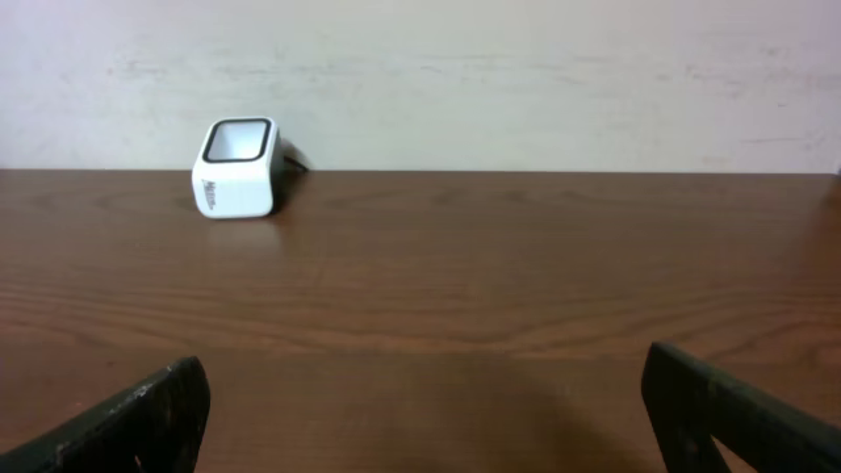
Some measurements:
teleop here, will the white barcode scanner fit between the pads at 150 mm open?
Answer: Yep
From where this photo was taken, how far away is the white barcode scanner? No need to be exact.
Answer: 464 mm
